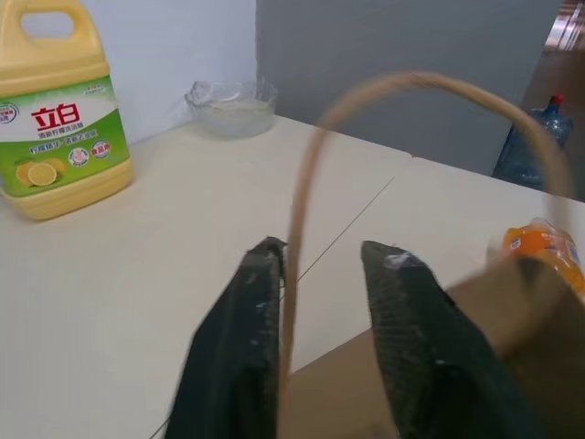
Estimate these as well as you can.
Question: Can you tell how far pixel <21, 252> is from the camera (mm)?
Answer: roughly 397 millimeters

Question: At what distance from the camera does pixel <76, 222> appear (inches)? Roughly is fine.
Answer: roughly 18 inches

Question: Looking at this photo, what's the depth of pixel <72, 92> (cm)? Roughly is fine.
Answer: roughly 40 centimeters

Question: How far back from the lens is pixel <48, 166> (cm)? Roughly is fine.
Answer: roughly 41 centimeters

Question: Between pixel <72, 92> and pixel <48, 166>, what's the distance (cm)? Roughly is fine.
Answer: roughly 9 centimeters

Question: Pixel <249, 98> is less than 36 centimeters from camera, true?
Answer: no

